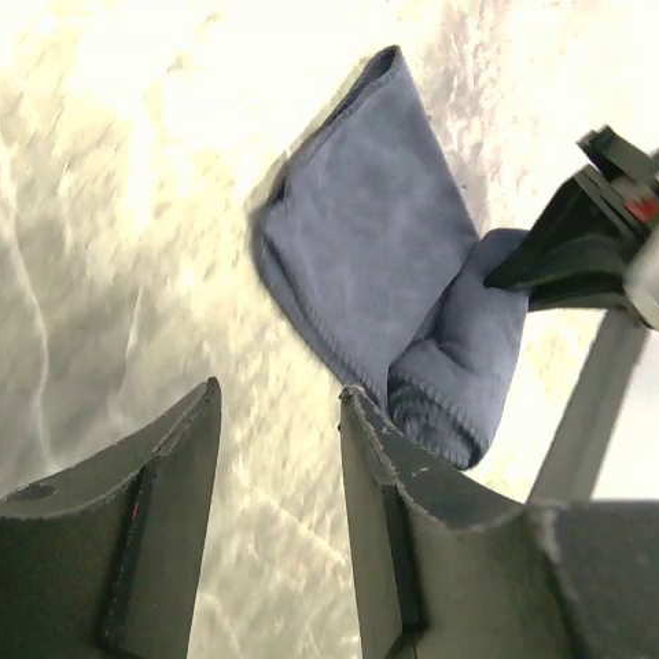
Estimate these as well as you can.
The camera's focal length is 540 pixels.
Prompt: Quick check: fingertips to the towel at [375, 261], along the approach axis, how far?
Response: Roughly 12.6 cm.

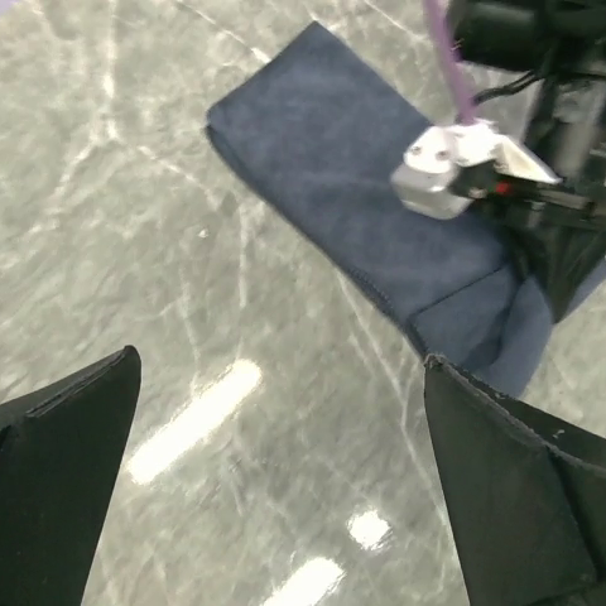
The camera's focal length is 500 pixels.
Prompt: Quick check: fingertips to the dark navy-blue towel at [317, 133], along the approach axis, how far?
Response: Roughly 29.2 cm.

